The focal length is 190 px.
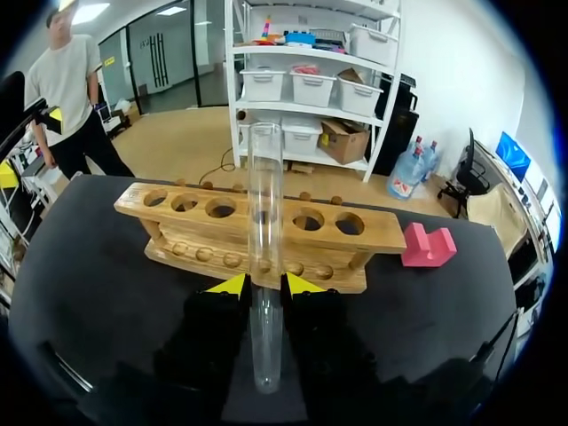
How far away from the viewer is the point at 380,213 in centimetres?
12.7

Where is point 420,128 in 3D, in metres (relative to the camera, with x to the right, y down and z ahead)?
(1.609, -0.851, 1.420)

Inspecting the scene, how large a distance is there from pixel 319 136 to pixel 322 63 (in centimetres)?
67.2

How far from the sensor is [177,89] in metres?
2.658

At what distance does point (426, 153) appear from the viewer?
135.0 cm

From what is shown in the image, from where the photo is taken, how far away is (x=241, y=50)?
0.882 m

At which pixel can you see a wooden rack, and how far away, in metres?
(338, 232), 0.115 metres

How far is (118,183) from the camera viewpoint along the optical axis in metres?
0.274

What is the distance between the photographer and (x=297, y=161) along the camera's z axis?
1579 mm

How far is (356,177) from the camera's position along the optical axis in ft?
5.060

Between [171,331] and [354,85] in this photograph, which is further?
[354,85]

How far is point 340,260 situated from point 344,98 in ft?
4.047

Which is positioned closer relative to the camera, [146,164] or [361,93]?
[361,93]

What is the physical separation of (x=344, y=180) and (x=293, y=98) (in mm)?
792

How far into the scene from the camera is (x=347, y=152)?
130.7 cm

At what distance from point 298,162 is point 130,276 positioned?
1.532 metres

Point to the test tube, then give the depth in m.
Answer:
(266, 203), 0.107 m

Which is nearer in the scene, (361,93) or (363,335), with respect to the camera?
(363,335)

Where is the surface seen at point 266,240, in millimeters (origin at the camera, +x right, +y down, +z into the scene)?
(-3, 19, 105)
